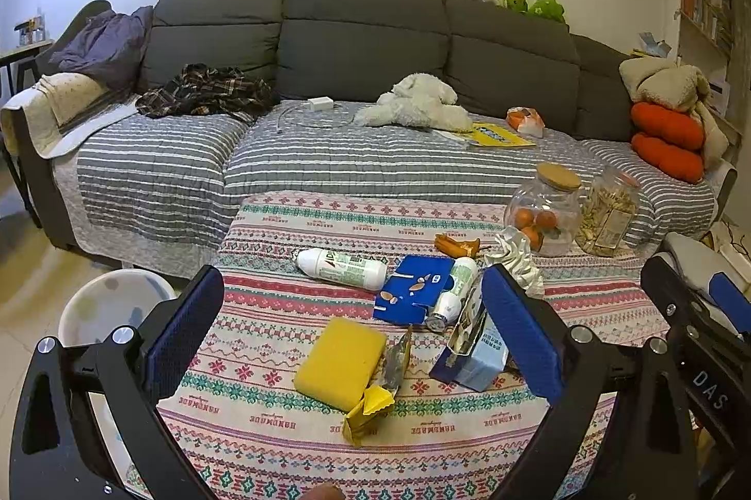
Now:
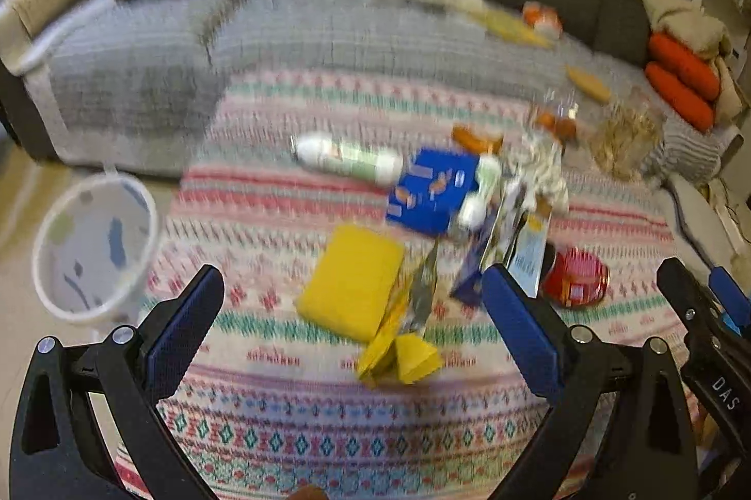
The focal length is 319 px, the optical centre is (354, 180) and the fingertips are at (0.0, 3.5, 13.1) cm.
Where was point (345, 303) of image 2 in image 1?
[335, 379]
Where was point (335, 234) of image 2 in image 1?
[328, 325]
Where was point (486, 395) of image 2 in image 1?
[466, 455]
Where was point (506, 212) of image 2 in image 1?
[475, 300]
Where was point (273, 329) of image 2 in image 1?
[274, 399]
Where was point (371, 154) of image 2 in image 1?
[360, 261]
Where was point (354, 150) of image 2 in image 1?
[345, 258]
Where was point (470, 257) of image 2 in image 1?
[446, 342]
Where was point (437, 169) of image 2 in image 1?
[418, 275]
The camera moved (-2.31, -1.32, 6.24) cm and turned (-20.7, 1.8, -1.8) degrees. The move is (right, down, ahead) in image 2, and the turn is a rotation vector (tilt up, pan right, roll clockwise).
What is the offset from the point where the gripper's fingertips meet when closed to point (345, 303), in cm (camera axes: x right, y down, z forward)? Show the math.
Match in image 1: (335, 379)
Lens distortion: too large to triangulate
Depth: about 21.5 cm
Right of the camera: about -0.6 cm
Down from the camera: about 8.8 cm
Offset = (right, down, depth) - fingertips = (-0.6, 8.8, 21.5) - (0.0, 3.5, 13.1) = (-0.6, 5.3, 8.4) cm
Would closing now pinch that exact spot? no
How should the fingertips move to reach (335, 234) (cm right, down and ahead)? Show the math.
Match in image 1: (328, 325)
Lens distortion: too large to triangulate
Depth: about 25.3 cm
Right of the camera = (x - centre x) * depth / focal length = (335 - 354) * 25.3 / 319 = -1.5 cm
Down from the camera = (y - centre y) * depth / focal length = (234 - 180) * 25.3 / 319 = 4.3 cm
Offset = (right, down, depth) - fingertips = (-1.5, 4.3, 25.3) - (0.0, 3.5, 13.1) = (-1.5, 0.8, 12.2) cm
Would closing now pinch that exact spot? no
